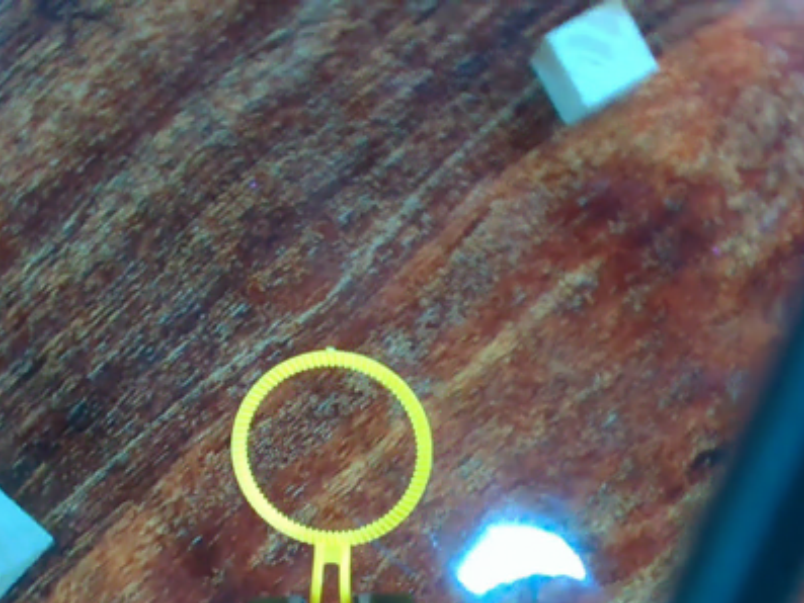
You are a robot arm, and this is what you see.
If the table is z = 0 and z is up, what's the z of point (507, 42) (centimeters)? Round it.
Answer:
about 0 centimetres
